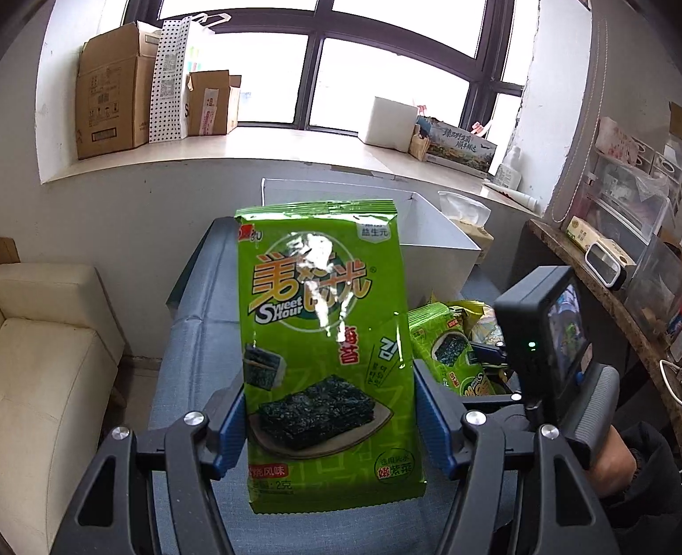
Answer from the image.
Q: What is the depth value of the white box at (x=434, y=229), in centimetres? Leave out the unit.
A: 44.9
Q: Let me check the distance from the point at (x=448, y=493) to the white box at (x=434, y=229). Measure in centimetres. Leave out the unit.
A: 39.6
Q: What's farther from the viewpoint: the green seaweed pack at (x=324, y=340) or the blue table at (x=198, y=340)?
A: blue table
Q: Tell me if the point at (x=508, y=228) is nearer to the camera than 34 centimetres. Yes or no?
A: no
